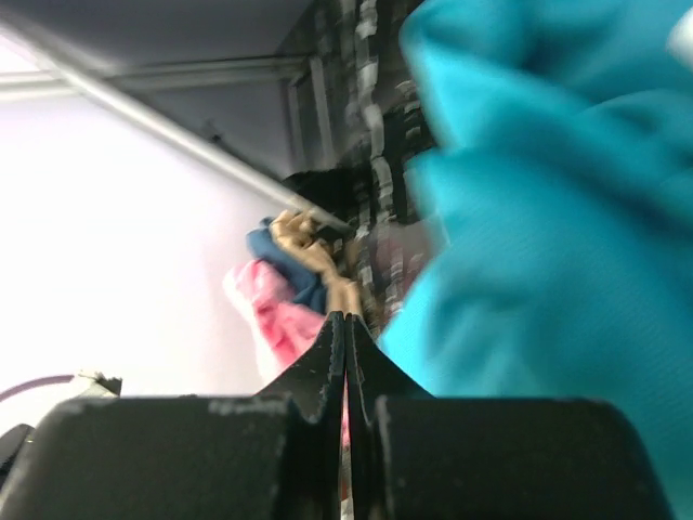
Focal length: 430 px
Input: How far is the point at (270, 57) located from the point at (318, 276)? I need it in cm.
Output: 35.4 centimetres
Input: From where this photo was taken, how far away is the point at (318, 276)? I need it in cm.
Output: 47.5 centimetres
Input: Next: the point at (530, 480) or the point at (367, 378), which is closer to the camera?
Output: the point at (530, 480)
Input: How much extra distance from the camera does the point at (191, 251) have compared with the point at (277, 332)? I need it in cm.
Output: 23.0 centimetres
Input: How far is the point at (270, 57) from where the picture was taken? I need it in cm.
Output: 61.5 centimetres
